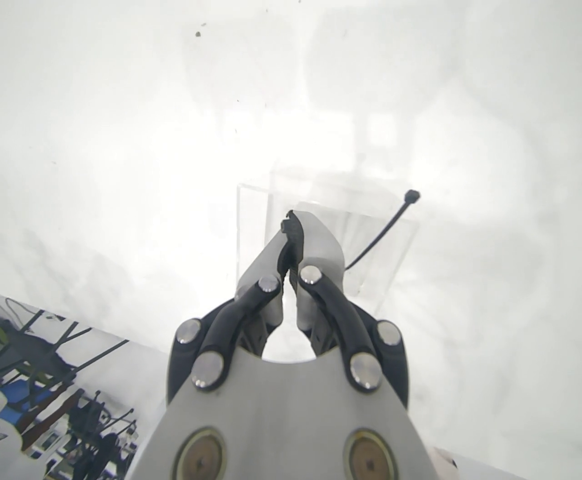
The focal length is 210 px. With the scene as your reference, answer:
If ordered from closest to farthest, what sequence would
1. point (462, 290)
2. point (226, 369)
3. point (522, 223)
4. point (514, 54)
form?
1. point (226, 369)
2. point (514, 54)
3. point (522, 223)
4. point (462, 290)

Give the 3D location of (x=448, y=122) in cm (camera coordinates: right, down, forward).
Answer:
(7.4, -5.3, 10.6)

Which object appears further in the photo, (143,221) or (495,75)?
(143,221)

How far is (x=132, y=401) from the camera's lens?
277.3 centimetres

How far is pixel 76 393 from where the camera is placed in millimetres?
3018

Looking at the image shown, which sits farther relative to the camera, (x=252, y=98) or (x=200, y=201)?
(x=200, y=201)

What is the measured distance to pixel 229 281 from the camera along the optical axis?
8.12 inches

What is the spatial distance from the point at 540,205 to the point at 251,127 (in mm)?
174

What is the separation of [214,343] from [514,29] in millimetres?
169

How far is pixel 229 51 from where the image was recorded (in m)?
0.12

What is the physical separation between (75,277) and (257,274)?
0.35 meters

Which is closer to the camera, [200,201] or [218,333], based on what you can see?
[218,333]

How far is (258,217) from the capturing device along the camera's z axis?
0.536 ft

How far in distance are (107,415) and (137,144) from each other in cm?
512.1

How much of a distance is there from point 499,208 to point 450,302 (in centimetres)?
7.4

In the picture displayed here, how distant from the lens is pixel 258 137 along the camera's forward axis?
134mm

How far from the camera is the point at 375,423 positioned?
0.161 ft

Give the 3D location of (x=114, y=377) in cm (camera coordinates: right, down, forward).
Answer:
(-242.3, 193.9, 255.0)

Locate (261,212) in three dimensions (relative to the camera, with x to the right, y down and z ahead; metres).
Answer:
(-0.035, -0.009, 0.160)

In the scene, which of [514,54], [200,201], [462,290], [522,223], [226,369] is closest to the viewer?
[226,369]

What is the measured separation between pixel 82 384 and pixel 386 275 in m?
5.11

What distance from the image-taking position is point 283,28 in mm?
104

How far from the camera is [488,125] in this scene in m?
0.10
